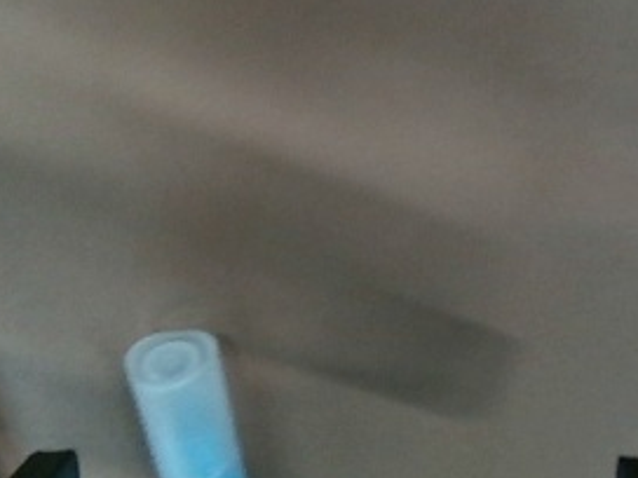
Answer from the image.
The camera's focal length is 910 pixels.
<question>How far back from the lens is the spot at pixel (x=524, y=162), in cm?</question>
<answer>14.3 cm or so.</answer>
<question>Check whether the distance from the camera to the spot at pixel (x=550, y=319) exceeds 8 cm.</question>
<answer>Yes.</answer>
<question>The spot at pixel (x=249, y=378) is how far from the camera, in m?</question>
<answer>Looks like 0.171 m.</answer>
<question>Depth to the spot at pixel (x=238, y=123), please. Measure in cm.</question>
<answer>14.1 cm or so.</answer>
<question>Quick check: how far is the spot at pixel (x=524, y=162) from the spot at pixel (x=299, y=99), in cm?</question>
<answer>Straight line: 3.7 cm.</answer>
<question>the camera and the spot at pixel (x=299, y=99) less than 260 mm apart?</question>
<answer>Yes.</answer>
